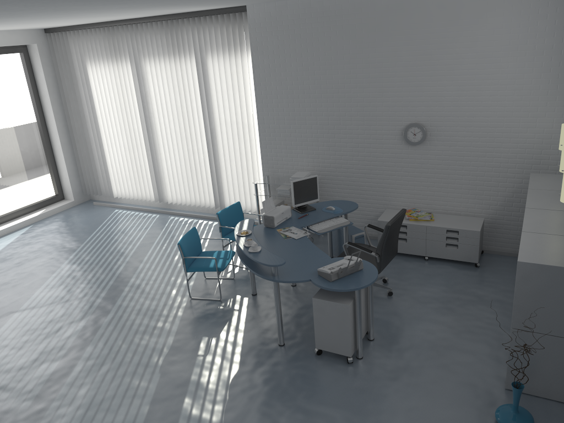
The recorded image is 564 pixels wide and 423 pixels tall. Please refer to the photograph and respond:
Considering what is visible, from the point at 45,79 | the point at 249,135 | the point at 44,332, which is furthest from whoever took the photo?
the point at 45,79

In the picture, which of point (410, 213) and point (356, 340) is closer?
point (356, 340)

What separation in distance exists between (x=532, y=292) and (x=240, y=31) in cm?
512

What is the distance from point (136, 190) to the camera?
8800 millimetres

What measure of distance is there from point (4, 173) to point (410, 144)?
22.4 ft

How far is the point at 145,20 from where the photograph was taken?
745 cm

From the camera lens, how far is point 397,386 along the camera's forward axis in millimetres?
4059

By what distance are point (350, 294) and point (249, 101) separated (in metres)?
3.88

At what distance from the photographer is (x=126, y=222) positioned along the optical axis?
8.32 metres

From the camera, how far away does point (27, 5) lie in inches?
157

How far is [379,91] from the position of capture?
6140 millimetres

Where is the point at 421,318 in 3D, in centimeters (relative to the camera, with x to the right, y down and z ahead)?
(141, 109, 496)

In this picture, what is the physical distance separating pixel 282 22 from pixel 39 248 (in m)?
4.95

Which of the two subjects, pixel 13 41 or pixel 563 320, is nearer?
pixel 563 320

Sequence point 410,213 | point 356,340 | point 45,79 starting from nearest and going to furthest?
point 356,340 < point 410,213 < point 45,79

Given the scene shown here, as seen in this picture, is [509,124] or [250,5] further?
[250,5]

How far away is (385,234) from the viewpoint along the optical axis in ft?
16.2

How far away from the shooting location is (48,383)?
4458 millimetres

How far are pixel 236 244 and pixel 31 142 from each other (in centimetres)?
569

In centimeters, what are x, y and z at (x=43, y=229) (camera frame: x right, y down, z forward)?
(-407, 30, 832)

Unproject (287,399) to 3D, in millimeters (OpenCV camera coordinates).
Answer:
(48, 1548, 4021)

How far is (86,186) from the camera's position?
30.8ft

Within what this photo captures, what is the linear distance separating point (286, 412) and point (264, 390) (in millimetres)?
326
